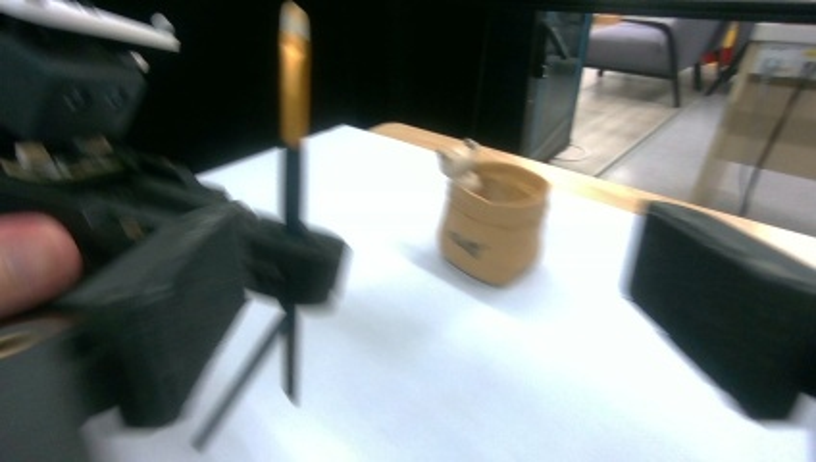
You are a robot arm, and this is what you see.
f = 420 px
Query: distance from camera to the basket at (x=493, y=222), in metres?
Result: 0.302 metres
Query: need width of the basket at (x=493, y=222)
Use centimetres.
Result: 7.3 centimetres
